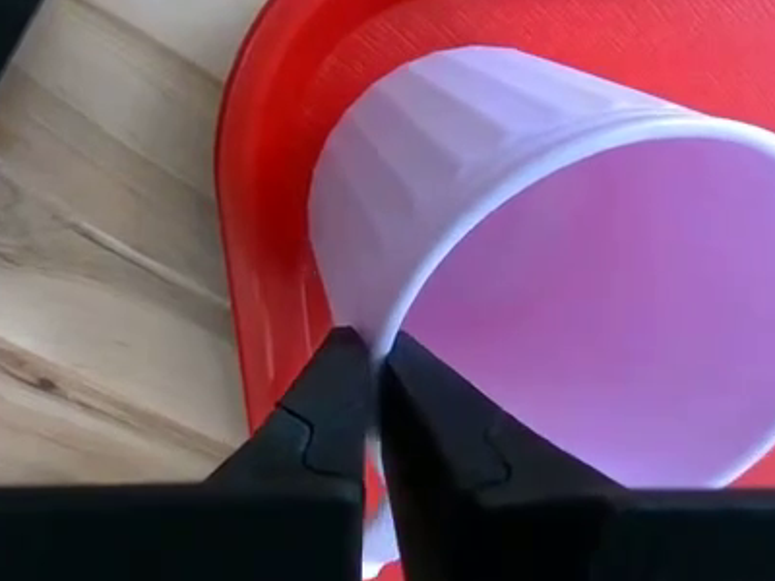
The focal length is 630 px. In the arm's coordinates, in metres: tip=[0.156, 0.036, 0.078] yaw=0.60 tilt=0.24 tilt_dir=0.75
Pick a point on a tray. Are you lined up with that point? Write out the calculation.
Tray: pixel (748, 4)
Spot straight below the gripper: (291, 236)
Error right in the picture ≈ 0.147 m
Error up in the picture ≈ 0.066 m
Picture right, in the arm's axes = (cos(yaw), sin(yaw)) = (cos(0.60), sin(0.60)) = (0.825, 0.565)
Picture up, in the arm's axes = (-sin(yaw), cos(yaw)) = (-0.565, 0.825)
Move = error right × picture right + error up × picture up = 0.147 × (0.825, 0.565) + 0.066 × (-0.565, 0.825) = (0.084, 0.138) m
Goal = tip + move = (0.156, 0.036) + (0.084, 0.138) = (0.240, 0.174) m
Distance to move = √(0.084² + 0.138²) = 0.162 m
Lined up (within 0.02 m)? 0.162 ≥ 0.02, so no
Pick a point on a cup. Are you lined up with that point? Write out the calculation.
Cup: pixel (593, 235)
Spot straight below the gripper: (291, 236)
Error right in the picture ≈ 0.068 m
Error up in the picture ≈ 0.008 m
Picture right, in the arm's axes = (cos(yaw), sin(yaw)) = (cos(0.60), sin(0.60)) = (0.825, 0.565)
Picture up, in the arm's axes = (-sin(yaw), cos(yaw)) = (-0.565, 0.825)
Move = error right × picture right + error up × picture up = 0.068 × (0.825, 0.565) + 0.008 × (-0.565, 0.825) = (0.052, 0.045) m
Goal = tip + move = (0.156, 0.036) + (0.052, 0.045) = (0.208, 0.081) m
Distance to move = √(0.052² + 0.045²) = 0.069 m
Lined up (within 0.02 m)? 0.069 ≥ 0.02, so no
